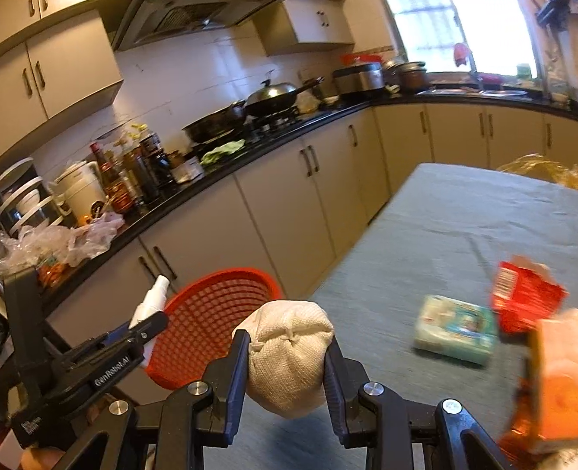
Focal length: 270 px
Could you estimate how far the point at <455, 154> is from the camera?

52.0 inches or so.

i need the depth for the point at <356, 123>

55.7 inches from the camera.

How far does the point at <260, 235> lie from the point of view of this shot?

Roughly 40.7 inches from the viewpoint.

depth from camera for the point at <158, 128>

It's 45.2 inches away.

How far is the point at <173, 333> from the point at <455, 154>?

Best guess: 65.3 inches.

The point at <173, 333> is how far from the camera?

It's 14.3 inches away.

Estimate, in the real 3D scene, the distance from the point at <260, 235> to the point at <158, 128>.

~30.9 inches

